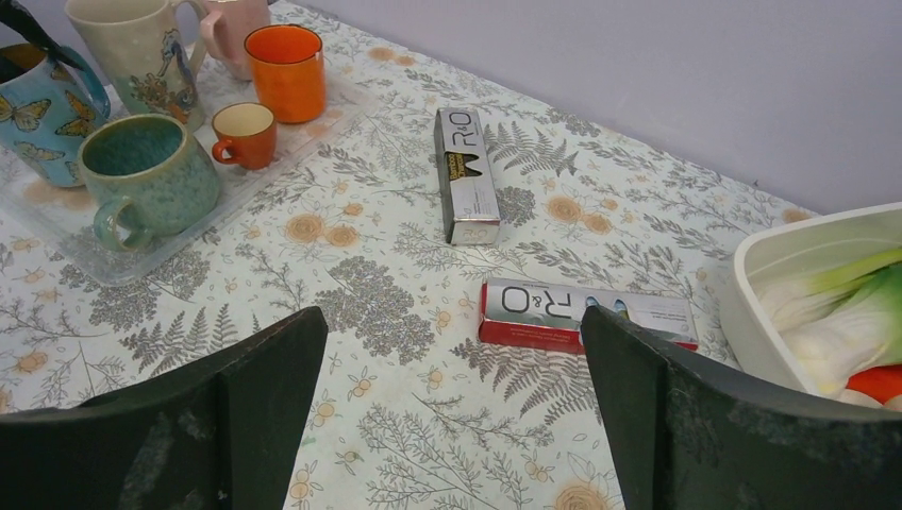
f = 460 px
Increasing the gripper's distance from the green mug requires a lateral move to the right.
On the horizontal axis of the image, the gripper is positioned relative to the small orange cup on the right.
